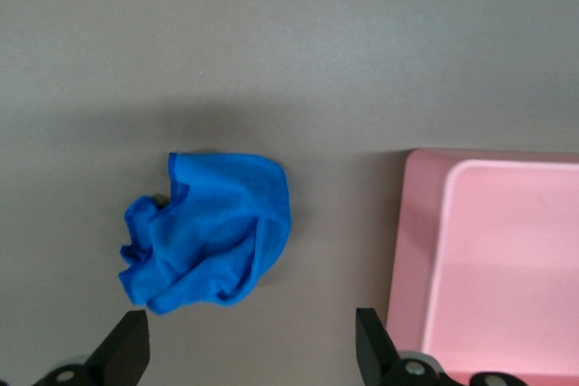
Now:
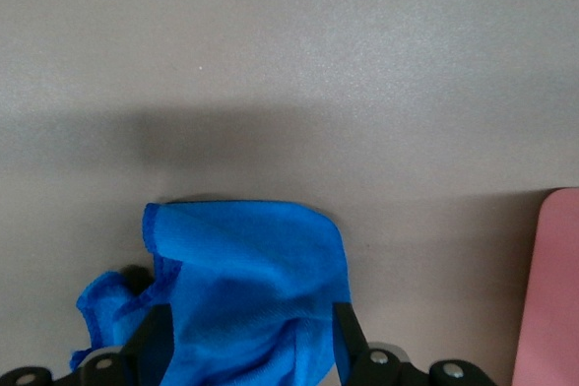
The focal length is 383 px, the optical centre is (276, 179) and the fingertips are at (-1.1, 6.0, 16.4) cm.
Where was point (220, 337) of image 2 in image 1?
[212, 228]
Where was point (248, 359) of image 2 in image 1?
[228, 244]
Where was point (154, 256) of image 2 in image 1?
[171, 184]
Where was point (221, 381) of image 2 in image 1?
[212, 254]
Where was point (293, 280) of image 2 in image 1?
[254, 195]
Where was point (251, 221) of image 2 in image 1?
[231, 164]
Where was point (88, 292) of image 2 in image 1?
[132, 207]
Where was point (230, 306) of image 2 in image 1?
[218, 212]
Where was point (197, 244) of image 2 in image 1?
[199, 174]
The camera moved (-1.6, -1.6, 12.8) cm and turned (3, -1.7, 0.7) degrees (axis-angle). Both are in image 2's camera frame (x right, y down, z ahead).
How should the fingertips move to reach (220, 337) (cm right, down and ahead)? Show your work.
In image 1: (212, 228)
Lens distortion: small
Corrected for the turn = (212, 228) rotated by (-3, 1.7, -0.7) degrees = (224, 249)
Disparity in y = 249 - 337 = -88 px
Pixels from centre = 249 - 179 = 70 px
Depth = (focal length * move down - pixels from centre * move ahead) / disparity = (383 * (-1.6) - 70 * 12.8) / (-88) = (-612.8 - 896) / (-88) = -1508.8 / (-88) = 17.1 cm
Right of the camera = (x - centre x) * depth / focal length = (220 - 276) * 17.1 / 383 = -2.5 cm
Down from the camera = (y - centre y) * depth / focal length = (337 - 179) * 17.1 / 383 = 7.1 cm
Offset = (right, down, depth) - fingertips = (-2.5, 7.1, 17.1) - (-1.1, 6.0, 16.4) = (-1.4, 1.1, 0.7) cm
Between the fingers? maybe
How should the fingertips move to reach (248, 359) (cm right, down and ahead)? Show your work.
In image 1: (228, 244)
Lens distortion: small
Corrected for the turn = (228, 244) rotated by (-3, 1.7, -0.7) degrees = (240, 265)
Disparity in y = 265 - 359 = -94 px
Pixels from centre = 265 - 179 = 86 px
Depth = (focal length * move down - pixels from centre * move ahead) / disparity = (383 * (-1.6) - 86 * 12.8) / (-94) = (-612.8 - 1100.8) / (-94) = -1713.6 / (-94) = 18.2 cm
Right of the camera = (x - centre x) * depth / focal length = (248 - 276) * 18.2 / 383 = -1.3 cm
Down from the camera = (y - centre y) * depth / focal length = (359 - 179) * 18.2 / 383 = 8.6 cm
Offset = (right, down, depth) - fingertips = (-1.3, 8.6, 18.2) - (-1.1, 6.0, 16.4) = (-0.2, 2.6, 1.8) cm
Between the fingers? no
